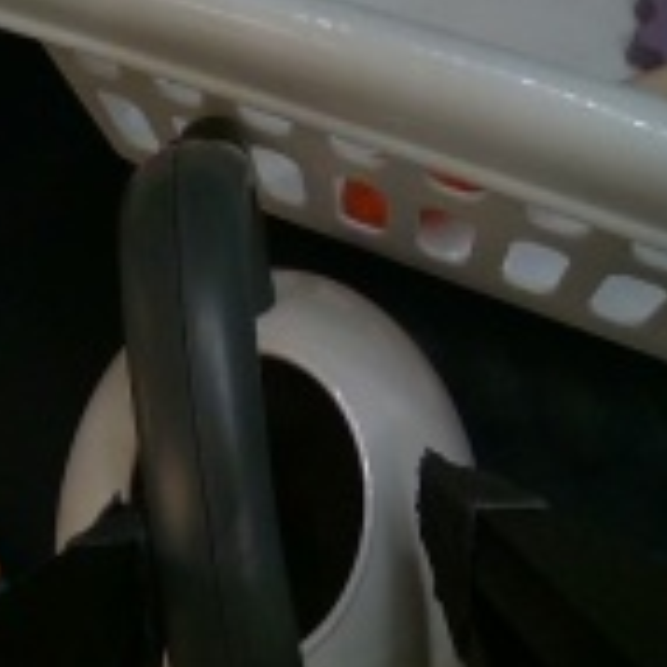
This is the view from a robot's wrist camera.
I'd like the distance from the camera to the white plastic basket at (x=366, y=58). Give it in centimetres. Tell me briefly.
Roughly 13.9 cm from the viewpoint.
need distance the spot at (x=258, y=11) to the white plastic basket at (x=366, y=58)
Give it in centimetres. Tell me briefly.
Estimated: 2.2 cm.
What distance is the spot at (x=258, y=11) from the camera at? Give it in centimetres. Tell me briefly.
14.2 cm.
How far is the spot at (x=380, y=212) from me, looking through this camera? Give it in centimetres. Tell me briefly.
About 22.3 cm from the camera.
Find the depth of the spot at (x=520, y=417). Give it in centimetres. Tell me briefly.
23.0 cm, roughly.
camera to the spot at (x=25, y=398) distance pls
Give it in centimetres. Answer in a sentence.
The depth is 23.9 cm.
